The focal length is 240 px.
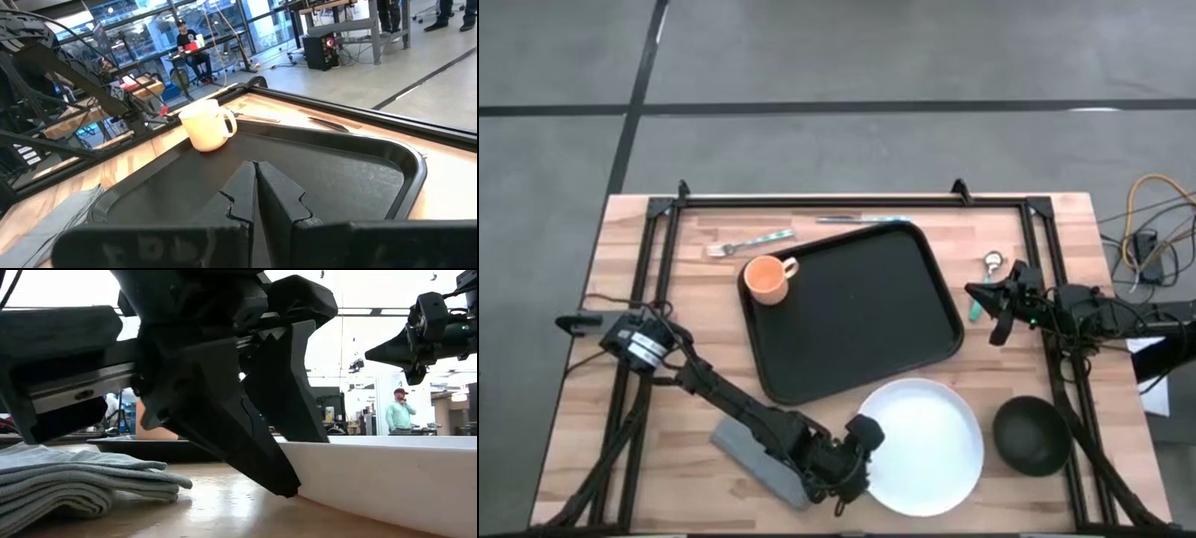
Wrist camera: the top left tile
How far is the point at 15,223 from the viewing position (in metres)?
0.519

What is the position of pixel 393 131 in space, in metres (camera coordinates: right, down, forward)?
(0.247, -0.001, 0.379)

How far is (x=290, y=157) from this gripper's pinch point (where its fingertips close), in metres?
0.307

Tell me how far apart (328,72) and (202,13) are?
2.630 meters

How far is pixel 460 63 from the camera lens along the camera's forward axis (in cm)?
225.2

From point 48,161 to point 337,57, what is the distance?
3.309 metres

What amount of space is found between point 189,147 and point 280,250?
513mm

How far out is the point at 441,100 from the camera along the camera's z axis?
1.843 m

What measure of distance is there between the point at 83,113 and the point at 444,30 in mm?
4186

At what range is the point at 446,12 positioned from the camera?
3.176 meters

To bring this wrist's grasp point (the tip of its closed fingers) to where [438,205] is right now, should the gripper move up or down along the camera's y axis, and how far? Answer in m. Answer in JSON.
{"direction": "down", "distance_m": 0.057}

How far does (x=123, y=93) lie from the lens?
2.123ft

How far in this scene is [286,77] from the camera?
361.3cm

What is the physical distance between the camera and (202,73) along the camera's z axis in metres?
4.559

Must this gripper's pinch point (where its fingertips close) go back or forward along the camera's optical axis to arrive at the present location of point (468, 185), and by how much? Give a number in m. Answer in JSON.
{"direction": "forward", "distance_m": 0.146}

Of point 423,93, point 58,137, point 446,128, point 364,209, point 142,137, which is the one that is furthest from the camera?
point 423,93

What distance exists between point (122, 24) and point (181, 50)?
1.143 metres

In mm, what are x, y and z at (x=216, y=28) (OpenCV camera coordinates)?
(-392, -1990, 4607)

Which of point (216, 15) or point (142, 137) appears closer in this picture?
point (142, 137)

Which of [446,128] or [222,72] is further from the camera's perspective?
[222,72]

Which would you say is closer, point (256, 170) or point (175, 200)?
point (256, 170)

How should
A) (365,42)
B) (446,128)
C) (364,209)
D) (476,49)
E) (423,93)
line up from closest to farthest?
(364,209) → (446,128) → (423,93) → (476,49) → (365,42)

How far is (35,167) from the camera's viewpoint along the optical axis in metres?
1.556

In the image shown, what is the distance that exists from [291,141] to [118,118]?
50.1cm

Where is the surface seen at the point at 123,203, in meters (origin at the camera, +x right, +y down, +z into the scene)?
(-0.213, 0.132, 0.452)

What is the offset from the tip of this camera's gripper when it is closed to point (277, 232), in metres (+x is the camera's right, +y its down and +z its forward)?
(0.001, 0.011, -0.038)

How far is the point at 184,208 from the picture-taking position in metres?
0.380
